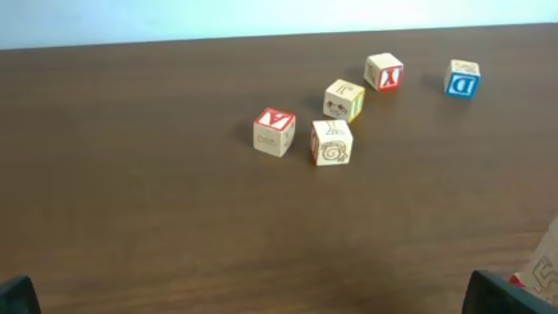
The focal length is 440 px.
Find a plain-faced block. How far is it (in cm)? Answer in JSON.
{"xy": [275, 122], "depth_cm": 39.8}
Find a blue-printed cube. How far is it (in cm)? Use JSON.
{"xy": [462, 71], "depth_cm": 47.8}
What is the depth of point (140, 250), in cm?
32.2
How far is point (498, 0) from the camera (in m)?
0.638
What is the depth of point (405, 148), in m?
0.420
